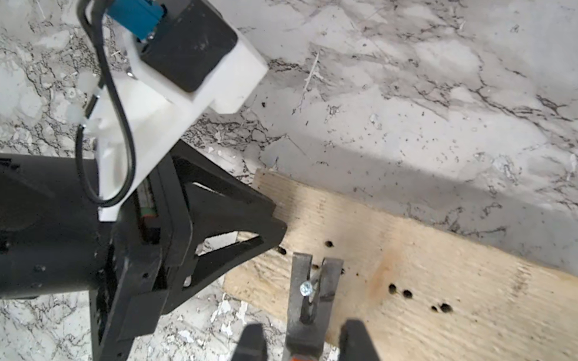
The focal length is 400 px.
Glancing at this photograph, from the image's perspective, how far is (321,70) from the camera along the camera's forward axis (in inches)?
11.71

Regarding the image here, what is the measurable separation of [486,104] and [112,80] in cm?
23.1

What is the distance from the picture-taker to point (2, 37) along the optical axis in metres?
0.412

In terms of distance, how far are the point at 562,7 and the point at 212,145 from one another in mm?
268

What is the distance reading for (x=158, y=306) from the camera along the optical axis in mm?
169

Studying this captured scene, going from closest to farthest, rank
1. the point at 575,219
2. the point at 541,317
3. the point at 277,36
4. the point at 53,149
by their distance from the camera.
the point at 541,317
the point at 575,219
the point at 277,36
the point at 53,149

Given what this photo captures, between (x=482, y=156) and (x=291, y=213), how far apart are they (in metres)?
0.130

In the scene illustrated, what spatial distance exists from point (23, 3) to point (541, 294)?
51.4cm

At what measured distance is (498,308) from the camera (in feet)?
0.723

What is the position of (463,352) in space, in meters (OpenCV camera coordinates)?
(0.093, 0.083, 0.225)

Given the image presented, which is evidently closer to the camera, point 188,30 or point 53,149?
point 188,30

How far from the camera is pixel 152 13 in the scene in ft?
0.453

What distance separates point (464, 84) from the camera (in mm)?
265

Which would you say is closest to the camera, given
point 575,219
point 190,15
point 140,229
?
point 190,15

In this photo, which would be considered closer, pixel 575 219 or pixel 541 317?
pixel 541 317

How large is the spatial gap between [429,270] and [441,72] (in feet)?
0.415

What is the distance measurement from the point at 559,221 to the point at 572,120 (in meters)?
0.060

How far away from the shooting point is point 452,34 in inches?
10.56

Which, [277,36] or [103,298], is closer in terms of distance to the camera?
[103,298]

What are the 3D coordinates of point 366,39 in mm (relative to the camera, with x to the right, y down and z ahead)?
(59, -101, 287)

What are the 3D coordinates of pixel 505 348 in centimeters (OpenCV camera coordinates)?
(11.3, 8.0, 21.9)

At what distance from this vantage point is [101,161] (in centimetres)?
16.0

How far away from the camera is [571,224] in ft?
0.802
